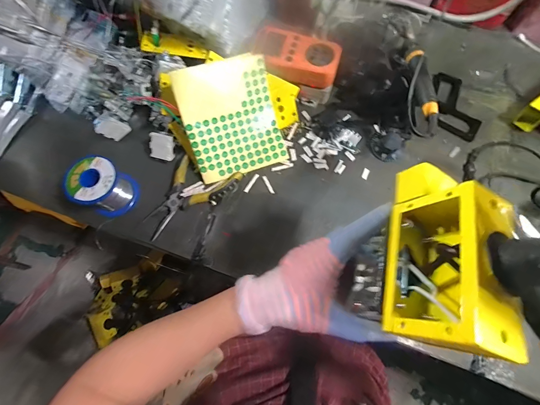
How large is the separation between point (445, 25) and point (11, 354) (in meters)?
1.726

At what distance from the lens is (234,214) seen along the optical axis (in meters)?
0.396

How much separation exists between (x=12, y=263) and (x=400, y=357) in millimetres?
1629

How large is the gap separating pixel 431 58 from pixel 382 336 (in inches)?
19.05

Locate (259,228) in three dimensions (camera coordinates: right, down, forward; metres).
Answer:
(-0.015, 0.036, 0.389)

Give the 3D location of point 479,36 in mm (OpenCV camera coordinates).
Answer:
(382, -302, 503)

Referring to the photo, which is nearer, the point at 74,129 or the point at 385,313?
the point at 385,313

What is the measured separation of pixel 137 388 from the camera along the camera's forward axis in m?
0.263

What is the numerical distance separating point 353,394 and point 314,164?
317mm

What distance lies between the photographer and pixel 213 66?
1.205 feet

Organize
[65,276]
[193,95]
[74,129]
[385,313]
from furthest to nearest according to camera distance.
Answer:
[65,276] > [74,129] > [193,95] > [385,313]

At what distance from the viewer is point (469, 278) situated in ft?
0.503

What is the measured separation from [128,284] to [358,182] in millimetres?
954

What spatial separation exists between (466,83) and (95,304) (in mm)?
1311

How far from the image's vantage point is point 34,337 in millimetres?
1105

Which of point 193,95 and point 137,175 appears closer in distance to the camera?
point 193,95

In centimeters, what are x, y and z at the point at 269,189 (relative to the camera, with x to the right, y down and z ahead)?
(0.0, -1.8, 40.3)

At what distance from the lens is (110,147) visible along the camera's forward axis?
44.2 centimetres

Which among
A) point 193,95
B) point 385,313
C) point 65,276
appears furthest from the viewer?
point 65,276

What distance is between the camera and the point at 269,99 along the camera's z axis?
408mm

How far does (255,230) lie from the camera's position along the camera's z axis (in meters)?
0.389

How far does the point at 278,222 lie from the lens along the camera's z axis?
392 mm
